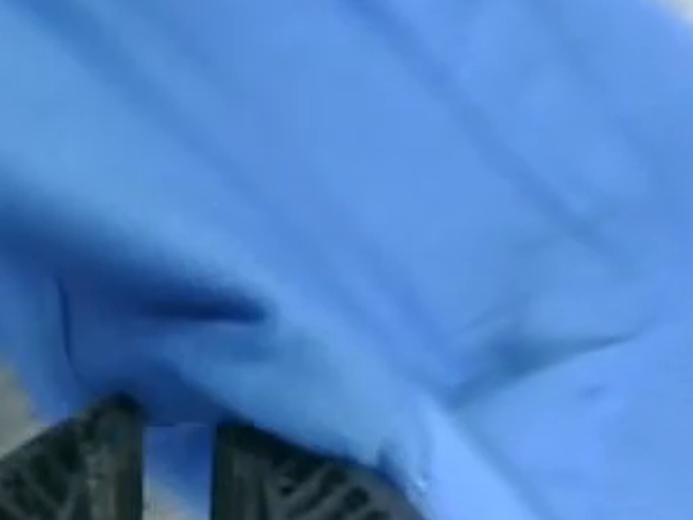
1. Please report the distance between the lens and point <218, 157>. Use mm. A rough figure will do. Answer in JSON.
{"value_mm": 150}
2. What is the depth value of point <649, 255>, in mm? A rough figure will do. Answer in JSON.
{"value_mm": 159}
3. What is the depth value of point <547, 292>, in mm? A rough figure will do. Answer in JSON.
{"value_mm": 157}
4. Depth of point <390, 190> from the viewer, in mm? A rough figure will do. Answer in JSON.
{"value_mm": 152}
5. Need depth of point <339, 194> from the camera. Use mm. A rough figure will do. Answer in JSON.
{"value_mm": 151}
